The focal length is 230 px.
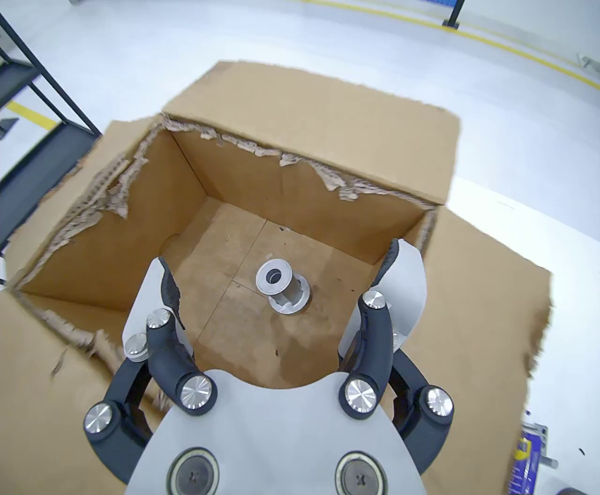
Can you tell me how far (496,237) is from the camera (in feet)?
1.093

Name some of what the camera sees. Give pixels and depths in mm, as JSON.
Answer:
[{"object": "silver spool", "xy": [280, 291], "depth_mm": 247}, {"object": "open cardboard box", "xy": [300, 206], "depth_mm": 284}]

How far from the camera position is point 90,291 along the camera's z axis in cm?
24.9

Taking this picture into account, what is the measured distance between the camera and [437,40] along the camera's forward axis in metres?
1.694

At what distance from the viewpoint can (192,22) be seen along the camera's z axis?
79.52 inches

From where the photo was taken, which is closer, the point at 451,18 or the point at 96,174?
the point at 96,174

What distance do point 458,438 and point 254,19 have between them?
9.390 ft

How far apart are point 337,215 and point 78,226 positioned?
10.38 inches

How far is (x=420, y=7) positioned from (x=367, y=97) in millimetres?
2759

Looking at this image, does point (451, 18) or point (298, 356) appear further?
point (451, 18)

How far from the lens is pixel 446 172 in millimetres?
193

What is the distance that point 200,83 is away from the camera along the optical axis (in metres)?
0.263

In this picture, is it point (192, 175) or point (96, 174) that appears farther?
point (192, 175)

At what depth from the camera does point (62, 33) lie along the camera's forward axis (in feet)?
7.087

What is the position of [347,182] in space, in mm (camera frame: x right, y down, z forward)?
(54, -55, 210)

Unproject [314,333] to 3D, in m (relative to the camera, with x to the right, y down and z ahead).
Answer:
(0.033, 0.123, 0.299)

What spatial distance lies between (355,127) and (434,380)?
0.222 m

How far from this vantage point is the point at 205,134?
0.801ft
